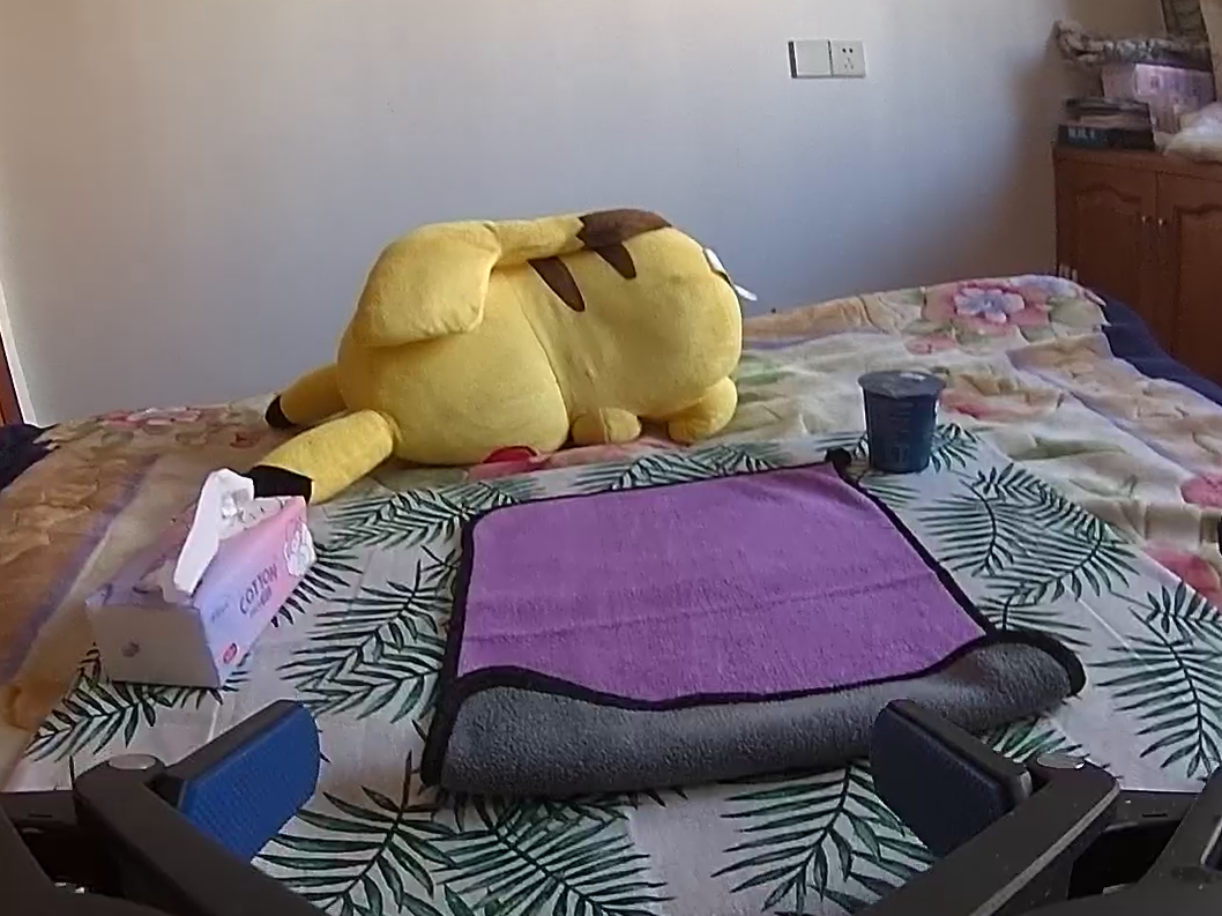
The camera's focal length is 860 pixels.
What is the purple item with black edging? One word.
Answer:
Towel
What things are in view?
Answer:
A large yellow plush toy, a box of tissues, a purple and grey towel, a dark blue cup, a leaf-patterned cloth, a floral blanket, a wall socket and a wooden cabinet are in view.
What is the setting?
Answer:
A bed in a bedroom
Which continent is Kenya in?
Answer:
Kenya is in Africa.
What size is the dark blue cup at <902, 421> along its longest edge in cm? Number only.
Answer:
7.6
